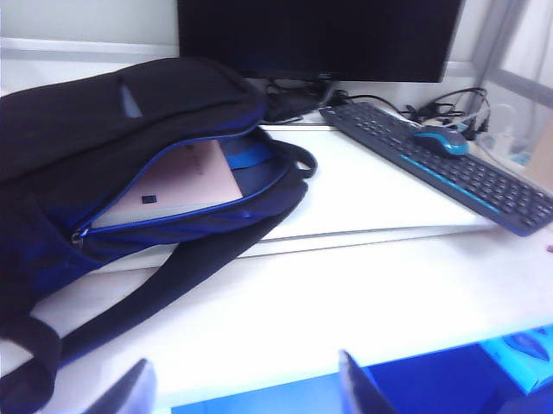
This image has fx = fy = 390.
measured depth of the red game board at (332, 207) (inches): not in this picture
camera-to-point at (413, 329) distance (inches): 18.1
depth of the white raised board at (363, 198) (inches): 22.6
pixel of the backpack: (104, 154)
